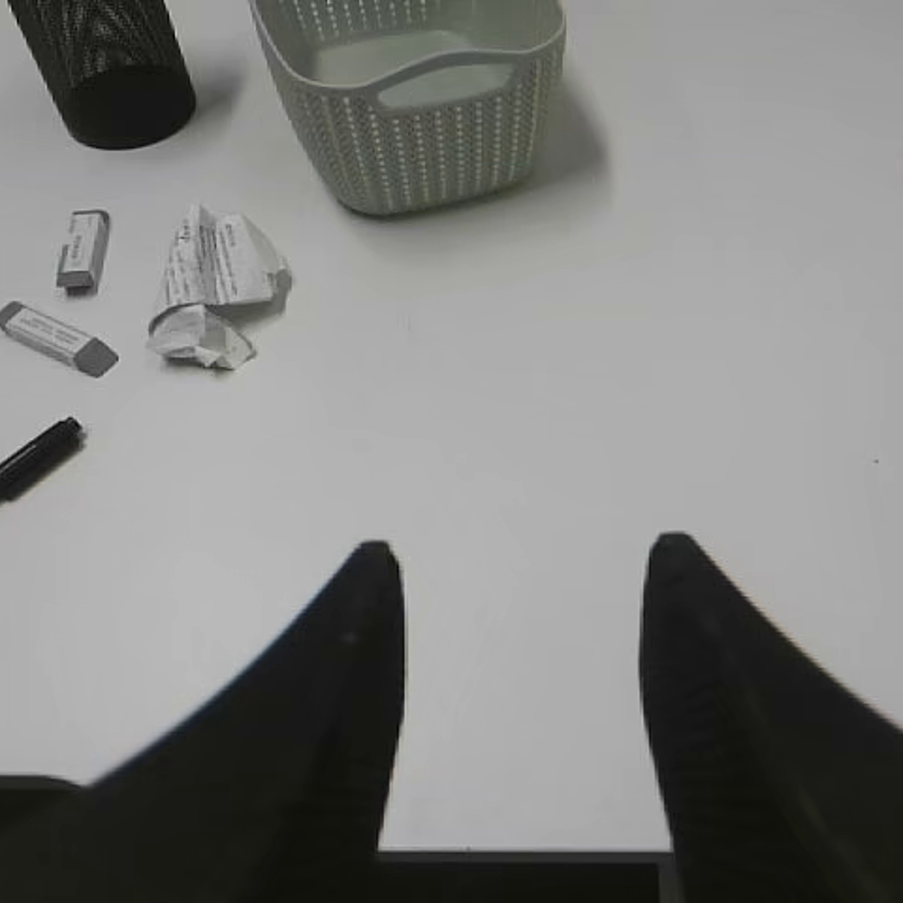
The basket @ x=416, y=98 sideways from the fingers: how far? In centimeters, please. 5 cm to the left, approximately.
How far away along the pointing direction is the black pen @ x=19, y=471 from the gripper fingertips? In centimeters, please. 26 cm or so.
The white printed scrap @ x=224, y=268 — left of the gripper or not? Yes.
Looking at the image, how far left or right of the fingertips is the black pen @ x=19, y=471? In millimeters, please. Should be 212 mm to the left.
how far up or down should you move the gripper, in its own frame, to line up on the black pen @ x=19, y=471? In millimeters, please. The TCP, moving up or down in the gripper's own frame to center on the black pen @ x=19, y=471, needs to go 112 mm down.
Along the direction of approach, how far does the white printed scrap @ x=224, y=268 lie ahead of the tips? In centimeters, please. The white printed scrap @ x=224, y=268: 34 cm.
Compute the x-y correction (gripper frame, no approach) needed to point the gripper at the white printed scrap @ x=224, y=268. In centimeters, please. Move 14 cm to the left and 5 cm down.
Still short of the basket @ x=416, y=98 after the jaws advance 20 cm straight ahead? Yes.
